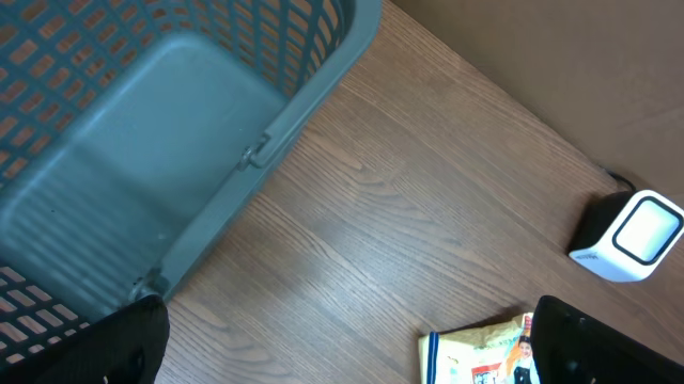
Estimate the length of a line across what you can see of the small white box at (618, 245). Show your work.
Real size ~ 13.7 cm
Endpoints: (599, 274), (654, 192)
Size in the image = sqrt((654 - 599)**2 + (274 - 192)**2) = 99 px
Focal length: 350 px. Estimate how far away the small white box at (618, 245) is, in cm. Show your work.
Distance from the camera = focal length * real size / size in the image = 350 * 13.7 / 99 = 48.4 cm
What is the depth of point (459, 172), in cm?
53.3
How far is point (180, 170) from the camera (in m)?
0.449
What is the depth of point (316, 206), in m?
0.492
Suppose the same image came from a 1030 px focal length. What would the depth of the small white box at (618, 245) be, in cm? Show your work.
Distance from the camera = focal length * real size / size in the image = 1030 * 13.7 / 99 = 142.5 cm
